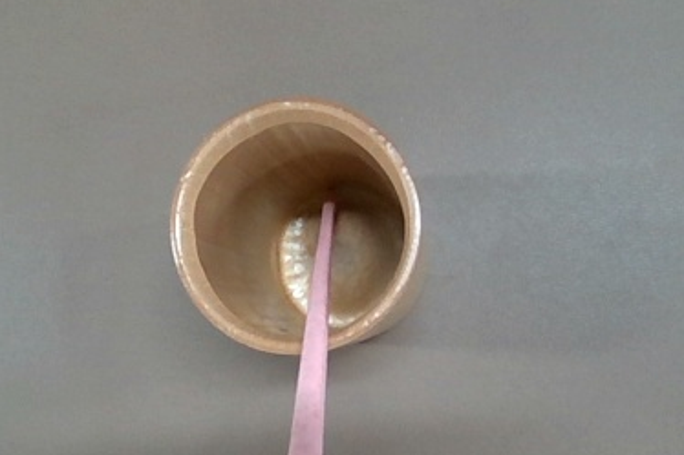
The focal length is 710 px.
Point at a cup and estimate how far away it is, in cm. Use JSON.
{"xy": [256, 181], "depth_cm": 28.1}
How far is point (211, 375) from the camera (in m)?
0.351
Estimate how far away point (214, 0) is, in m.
0.363
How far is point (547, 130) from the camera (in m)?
0.334
